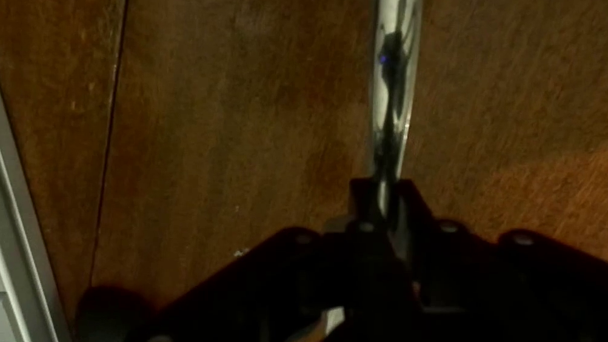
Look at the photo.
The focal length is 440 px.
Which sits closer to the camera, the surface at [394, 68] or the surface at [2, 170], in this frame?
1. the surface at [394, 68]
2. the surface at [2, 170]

1. the surface at [394, 68]

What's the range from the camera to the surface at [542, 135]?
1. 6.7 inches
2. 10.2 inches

2. 10.2 inches

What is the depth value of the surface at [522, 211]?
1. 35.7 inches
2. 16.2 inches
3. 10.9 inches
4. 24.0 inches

3. 10.9 inches

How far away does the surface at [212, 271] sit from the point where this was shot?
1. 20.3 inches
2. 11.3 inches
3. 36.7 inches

2. 11.3 inches

